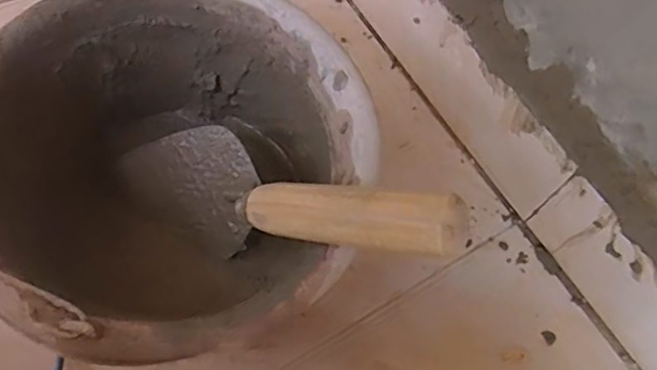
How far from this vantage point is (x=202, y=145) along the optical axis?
414mm

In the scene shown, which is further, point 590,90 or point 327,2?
point 327,2

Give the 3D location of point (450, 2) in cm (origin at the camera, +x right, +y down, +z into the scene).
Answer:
(9.4, -14.0, 46.4)

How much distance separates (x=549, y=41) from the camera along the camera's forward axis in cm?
38.8

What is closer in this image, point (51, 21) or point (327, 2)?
point (51, 21)

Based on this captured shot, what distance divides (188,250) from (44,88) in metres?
0.14

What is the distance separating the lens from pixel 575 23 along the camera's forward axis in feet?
1.20

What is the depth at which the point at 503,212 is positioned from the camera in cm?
51.6

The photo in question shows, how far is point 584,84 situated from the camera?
378 mm

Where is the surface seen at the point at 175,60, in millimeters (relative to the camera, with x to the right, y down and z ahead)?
(-113, -92, 445)

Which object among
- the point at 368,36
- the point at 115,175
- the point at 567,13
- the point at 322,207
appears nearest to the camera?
the point at 322,207

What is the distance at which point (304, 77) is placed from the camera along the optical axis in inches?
16.28

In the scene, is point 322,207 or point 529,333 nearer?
point 322,207

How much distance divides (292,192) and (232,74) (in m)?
0.16

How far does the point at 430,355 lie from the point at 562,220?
15.0 centimetres

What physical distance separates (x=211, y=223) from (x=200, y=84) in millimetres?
119

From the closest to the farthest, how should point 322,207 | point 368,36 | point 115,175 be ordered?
1. point 322,207
2. point 115,175
3. point 368,36

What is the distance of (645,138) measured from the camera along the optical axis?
0.36m

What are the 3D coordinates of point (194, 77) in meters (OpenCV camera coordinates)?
(-0.102, -0.082, 0.460)

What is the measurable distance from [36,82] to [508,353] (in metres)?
0.39

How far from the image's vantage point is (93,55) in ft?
1.36

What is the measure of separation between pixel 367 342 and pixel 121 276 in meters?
0.19

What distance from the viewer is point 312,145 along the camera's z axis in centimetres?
45.4
